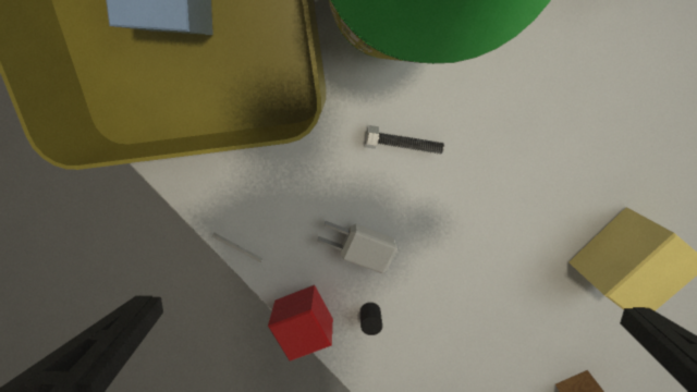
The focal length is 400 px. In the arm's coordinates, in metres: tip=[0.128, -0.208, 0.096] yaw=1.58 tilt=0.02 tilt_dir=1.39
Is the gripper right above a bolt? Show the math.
Bolt: at (401, 141)
Where the gripper would land: (360, 143)
Error right in the picture ≈ 0.025 m
Error up in the picture ≈ 0.004 m
Picture right, in the arm's axes = (cos(yaw), sin(yaw)) = (cos(1.58), sin(1.58)) = (-0.009, 1.000)
Picture up, in the arm's axes = (-sin(yaw), cos(yaw)) = (-1.000, -0.009)
Move = error right × picture right + error up × picture up = 0.025 × (-0.009, 1.000) + 0.004 × (-1.000, -0.009) = (-0.004, 0.025) m
Goal = tip + move = (0.128, -0.208) + (-0.004, 0.025) = (0.124, -0.183) m
Distance to move = √((-0.004)² + 0.025²) = 0.025 m
Lined up (within 0.02 m)? 0.025 ≥ 0.02, so no
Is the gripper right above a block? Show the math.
Block: at (636, 261)
Where the gripper would land: (360, 143)
Error right in the picture ≈ 0.169 m
Error up in the picture ≈ -0.062 m
Picture right, in the arm's axes = (cos(yaw), sin(yaw)) = (cos(1.58), sin(1.58)) = (-0.009, 1.000)
Picture up, in the arm's axes = (-sin(yaw), cos(yaw)) = (-1.000, -0.009)
Move = error right × picture right + error up × picture up = 0.169 × (-0.009, 1.000) + (-0.062) × (-1.000, -0.009) = (0.060, 0.170) m
Goal = tip + move = (0.128, -0.208) + (0.060, 0.170) = (0.188, -0.038) m
Distance to move = √(0.060² + 0.170²) = 0.180 m
Lined up (within 0.02 m)? 0.180 ≥ 0.02, so no
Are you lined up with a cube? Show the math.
Cube: at (301, 322)
Where the gripper would land: (360, 143)
Error right in the picture ≈ -0.038 m
Error up in the picture ≈ -0.115 m
Picture right, in the arm's axes = (cos(yaw), sin(yaw)) = (cos(1.58), sin(1.58)) = (-0.009, 1.000)
Picture up, in the arm's axes = (-sin(yaw), cos(yaw)) = (-1.000, -0.009)
Move = error right × picture right + error up × picture up = -0.038 × (-0.009, 1.000) + (-0.115) × (-1.000, -0.009) = (0.115, -0.037) m
Goal = tip + move = (0.128, -0.208) + (0.115, -0.037) = (0.243, -0.245) m
Distance to move = √(0.115² + (-0.037)²) = 0.121 m
Lined up (within 0.02 m)? 0.121 ≥ 0.02, so no
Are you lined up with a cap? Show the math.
Cap: at (370, 318)
Where the gripper would land: (360, 143)
Error right in the picture ≈ 0.010 m
Error up in the picture ≈ -0.121 m
Picture right, in the arm's axes = (cos(yaw), sin(yaw)) = (cos(1.58), sin(1.58)) = (-0.009, 1.000)
Picture up, in the arm's axes = (-sin(yaw), cos(yaw)) = (-1.000, -0.009)
Move = error right × picture right + error up × picture up = 0.010 × (-0.009, 1.000) + (-0.121) × (-1.000, -0.009) = (0.121, 0.011) m
Goal = tip + move = (0.128, -0.208) + (0.121, 0.011) = (0.249, -0.197) m
Distance to move = √(0.121² + 0.011²) = 0.121 m
Lined up (within 0.02 m)? 0.121 ≥ 0.02, so no
